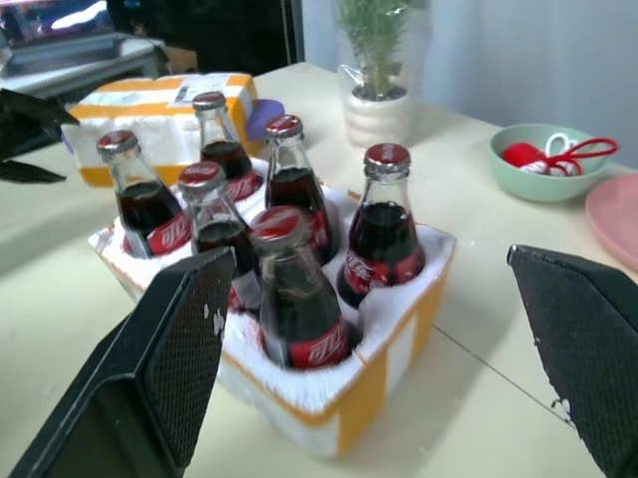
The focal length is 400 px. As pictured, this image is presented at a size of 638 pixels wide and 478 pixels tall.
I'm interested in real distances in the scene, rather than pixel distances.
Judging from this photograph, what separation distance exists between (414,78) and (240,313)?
51.6 centimetres

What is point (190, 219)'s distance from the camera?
0.251m

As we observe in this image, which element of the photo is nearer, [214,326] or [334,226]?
[214,326]

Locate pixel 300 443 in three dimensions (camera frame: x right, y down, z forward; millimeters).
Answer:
(-9, 140, 265)

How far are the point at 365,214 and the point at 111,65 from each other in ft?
3.087

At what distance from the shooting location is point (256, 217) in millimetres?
203

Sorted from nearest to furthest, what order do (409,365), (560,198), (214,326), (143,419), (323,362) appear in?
(143,419) → (214,326) → (323,362) → (409,365) → (560,198)

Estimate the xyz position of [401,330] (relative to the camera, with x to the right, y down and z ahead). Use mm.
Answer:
(54, 58, 245)

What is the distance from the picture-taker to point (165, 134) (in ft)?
1.683

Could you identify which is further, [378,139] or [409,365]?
[378,139]

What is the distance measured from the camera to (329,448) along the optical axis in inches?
10.01

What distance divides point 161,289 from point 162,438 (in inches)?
0.99

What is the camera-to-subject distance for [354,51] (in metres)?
0.516

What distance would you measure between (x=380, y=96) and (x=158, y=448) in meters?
0.555

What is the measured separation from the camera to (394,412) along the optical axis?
0.294 m

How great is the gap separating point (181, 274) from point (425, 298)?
21.4cm

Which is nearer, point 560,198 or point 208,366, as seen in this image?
point 208,366

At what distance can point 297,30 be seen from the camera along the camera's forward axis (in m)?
1.053

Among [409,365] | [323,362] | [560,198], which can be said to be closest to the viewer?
[323,362]

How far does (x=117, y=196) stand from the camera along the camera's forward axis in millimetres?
295

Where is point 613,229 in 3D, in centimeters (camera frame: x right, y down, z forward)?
(32.1, -0.9, 41.6)

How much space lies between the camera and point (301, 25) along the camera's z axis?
1.044 metres
